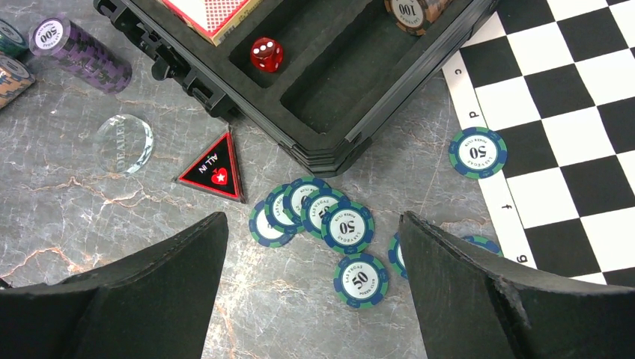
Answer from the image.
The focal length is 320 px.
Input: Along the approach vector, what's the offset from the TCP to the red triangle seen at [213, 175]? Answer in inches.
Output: approx. 3.7 inches
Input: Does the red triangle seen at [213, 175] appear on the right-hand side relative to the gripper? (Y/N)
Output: N
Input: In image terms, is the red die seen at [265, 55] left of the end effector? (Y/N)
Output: Y
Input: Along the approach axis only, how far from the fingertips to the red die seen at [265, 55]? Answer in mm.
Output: approx. 129 millimeters
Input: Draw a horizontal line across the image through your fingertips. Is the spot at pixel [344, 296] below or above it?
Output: below
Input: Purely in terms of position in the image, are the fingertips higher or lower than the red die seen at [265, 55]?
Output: lower
